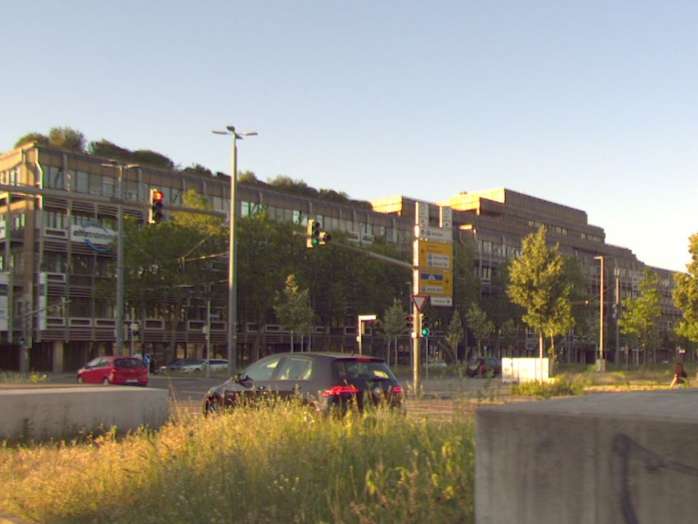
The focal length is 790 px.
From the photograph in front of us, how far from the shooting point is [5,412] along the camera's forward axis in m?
11.8

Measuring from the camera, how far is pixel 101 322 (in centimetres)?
8108

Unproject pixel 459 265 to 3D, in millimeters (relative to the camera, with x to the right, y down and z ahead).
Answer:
(4661, 167, 32877)

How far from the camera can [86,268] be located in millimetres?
81840

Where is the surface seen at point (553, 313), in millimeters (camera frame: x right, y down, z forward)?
(8302, 2000, 31118)

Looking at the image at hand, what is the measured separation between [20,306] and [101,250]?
504 inches

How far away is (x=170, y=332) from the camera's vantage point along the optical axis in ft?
267

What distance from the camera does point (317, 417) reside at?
350 inches

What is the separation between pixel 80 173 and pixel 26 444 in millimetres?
74467

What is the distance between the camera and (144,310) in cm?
7998

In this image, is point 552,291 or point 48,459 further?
point 552,291

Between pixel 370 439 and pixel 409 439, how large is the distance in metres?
0.79

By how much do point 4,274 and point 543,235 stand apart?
60.9m

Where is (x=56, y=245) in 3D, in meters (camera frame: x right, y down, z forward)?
(-26.77, -1.27, 78.64)

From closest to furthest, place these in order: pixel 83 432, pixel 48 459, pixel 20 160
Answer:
pixel 48 459 < pixel 83 432 < pixel 20 160

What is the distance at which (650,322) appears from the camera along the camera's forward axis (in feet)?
188

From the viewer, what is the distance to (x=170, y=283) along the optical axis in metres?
75.8

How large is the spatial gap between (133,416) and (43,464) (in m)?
2.73

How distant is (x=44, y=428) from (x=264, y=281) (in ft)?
225

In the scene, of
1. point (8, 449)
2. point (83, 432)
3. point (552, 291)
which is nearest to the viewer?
point (8, 449)

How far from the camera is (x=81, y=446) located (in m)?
11.8

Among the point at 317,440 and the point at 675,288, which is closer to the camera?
the point at 317,440

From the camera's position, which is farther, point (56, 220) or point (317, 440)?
point (56, 220)
